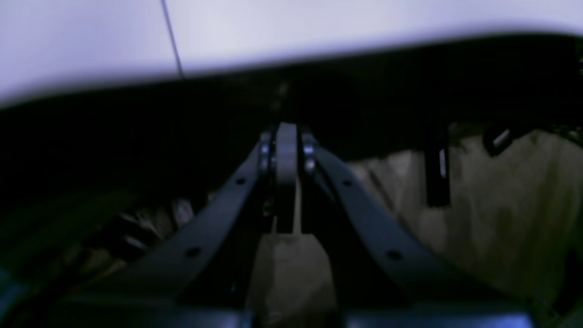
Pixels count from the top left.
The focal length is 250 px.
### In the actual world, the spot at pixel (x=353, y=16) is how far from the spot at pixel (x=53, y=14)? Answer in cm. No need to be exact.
15

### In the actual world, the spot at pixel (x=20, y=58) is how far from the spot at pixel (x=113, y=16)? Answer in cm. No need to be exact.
4

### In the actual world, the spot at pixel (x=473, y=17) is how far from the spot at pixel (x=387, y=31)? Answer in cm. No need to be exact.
6

